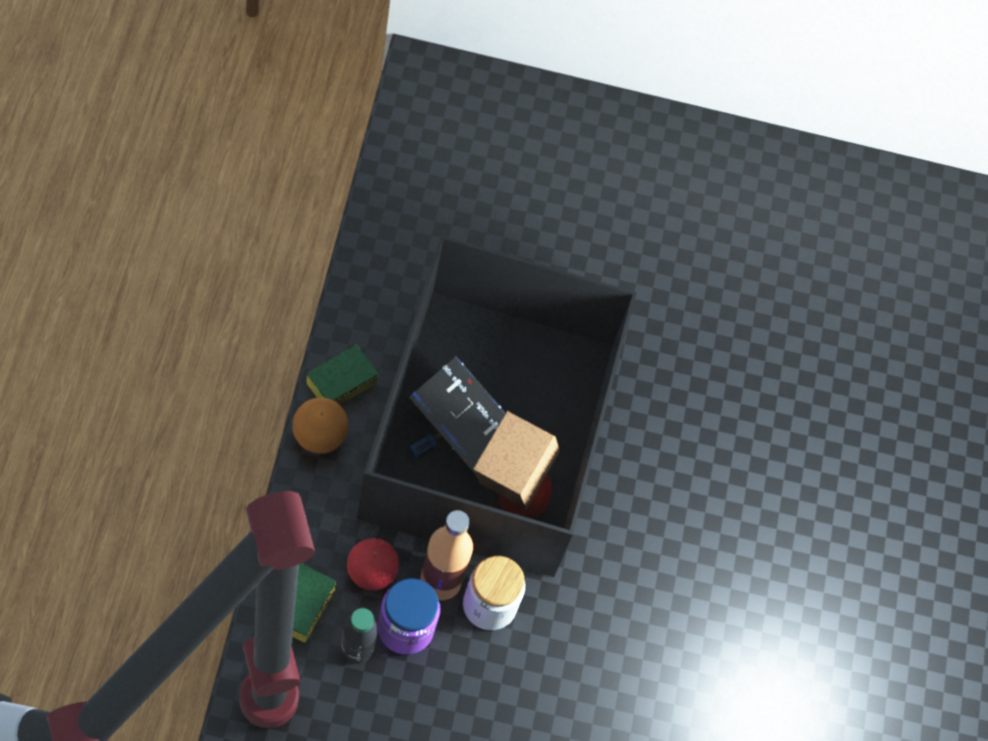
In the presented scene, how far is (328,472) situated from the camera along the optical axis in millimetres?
2878

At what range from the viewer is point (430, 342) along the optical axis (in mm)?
2990

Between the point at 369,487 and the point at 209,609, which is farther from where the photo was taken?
the point at 369,487

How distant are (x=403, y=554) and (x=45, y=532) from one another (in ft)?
3.833

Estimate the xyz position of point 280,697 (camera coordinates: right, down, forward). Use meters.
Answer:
(-0.288, 0.440, 2.641)

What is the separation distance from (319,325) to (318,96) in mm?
1388

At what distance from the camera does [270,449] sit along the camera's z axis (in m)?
3.882

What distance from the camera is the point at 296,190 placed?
415.1 centimetres

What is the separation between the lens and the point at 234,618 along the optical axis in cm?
276.2

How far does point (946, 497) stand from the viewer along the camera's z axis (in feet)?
9.792

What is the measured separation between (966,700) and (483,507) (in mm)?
771

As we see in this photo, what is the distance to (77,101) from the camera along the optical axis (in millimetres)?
4181

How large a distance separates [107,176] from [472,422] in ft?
5.119

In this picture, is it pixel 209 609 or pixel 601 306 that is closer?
pixel 209 609

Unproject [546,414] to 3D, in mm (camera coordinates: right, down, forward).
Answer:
(79, 66, 2960)

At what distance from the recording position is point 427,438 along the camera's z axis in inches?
113.89

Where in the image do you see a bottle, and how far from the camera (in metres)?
(448, 556), 2.675 metres
